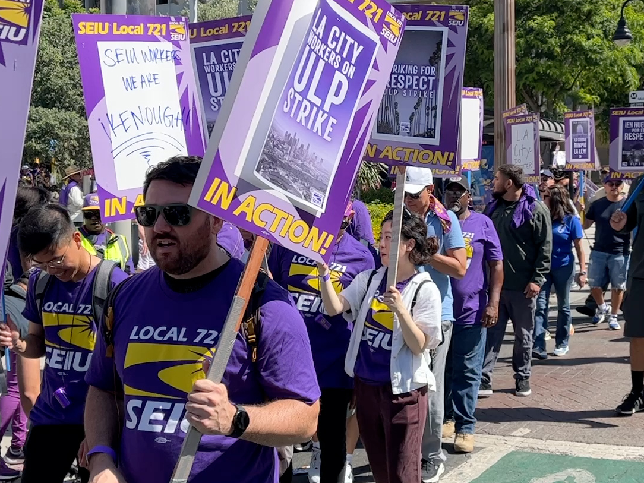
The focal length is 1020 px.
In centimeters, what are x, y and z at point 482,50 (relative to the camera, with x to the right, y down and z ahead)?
(525, -623, 3297)

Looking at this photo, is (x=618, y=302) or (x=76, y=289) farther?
(x=618, y=302)

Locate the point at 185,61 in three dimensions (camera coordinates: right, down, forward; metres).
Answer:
(-0.77, -1.01, 5.68)

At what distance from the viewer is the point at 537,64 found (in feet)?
104

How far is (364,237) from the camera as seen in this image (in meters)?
5.90

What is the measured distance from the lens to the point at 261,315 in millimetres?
2702

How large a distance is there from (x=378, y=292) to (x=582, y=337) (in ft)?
21.3

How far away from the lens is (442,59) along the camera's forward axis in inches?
212

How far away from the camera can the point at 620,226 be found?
729cm

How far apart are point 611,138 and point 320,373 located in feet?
29.8

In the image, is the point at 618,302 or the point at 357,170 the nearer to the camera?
the point at 357,170

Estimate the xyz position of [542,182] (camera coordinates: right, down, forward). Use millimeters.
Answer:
(2861, -772, 13122)

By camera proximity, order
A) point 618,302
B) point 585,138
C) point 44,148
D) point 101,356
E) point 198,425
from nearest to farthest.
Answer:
point 198,425, point 101,356, point 618,302, point 585,138, point 44,148

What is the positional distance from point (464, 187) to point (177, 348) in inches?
203

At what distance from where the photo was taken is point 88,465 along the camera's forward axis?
109 inches

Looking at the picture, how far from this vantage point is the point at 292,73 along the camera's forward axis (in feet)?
9.42

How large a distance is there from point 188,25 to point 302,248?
11.4ft

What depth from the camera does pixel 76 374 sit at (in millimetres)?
4281

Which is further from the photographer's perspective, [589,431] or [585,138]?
[585,138]

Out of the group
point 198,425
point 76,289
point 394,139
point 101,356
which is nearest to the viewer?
point 198,425

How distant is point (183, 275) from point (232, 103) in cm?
48

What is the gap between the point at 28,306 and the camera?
178 inches

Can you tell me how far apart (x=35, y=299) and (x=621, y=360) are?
647 centimetres
